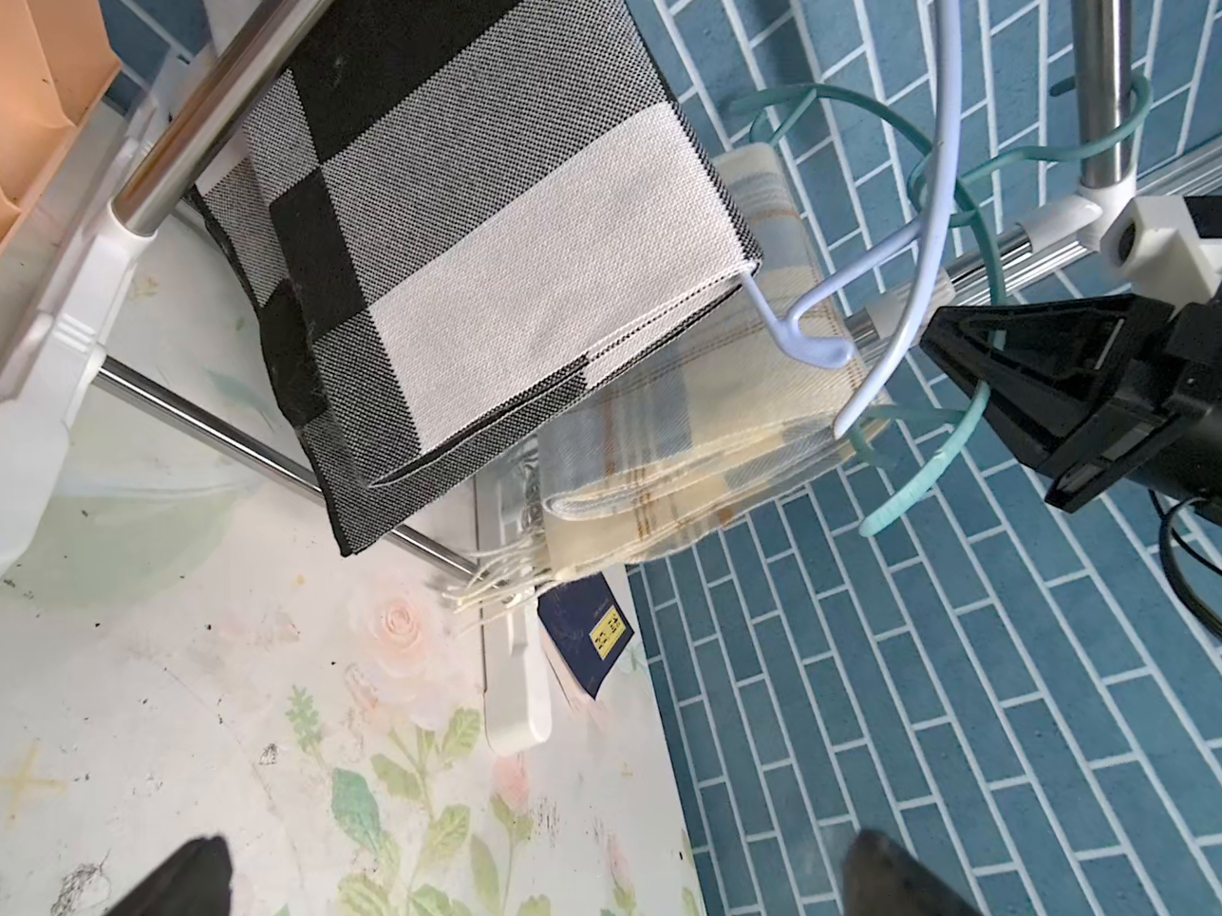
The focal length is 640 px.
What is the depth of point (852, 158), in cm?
59.9
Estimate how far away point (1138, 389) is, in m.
0.25
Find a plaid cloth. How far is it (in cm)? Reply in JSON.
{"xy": [474, 221], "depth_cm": 28.6}
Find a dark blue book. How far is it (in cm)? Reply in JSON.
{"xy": [582, 617], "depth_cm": 69.9}
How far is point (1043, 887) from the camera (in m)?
0.56
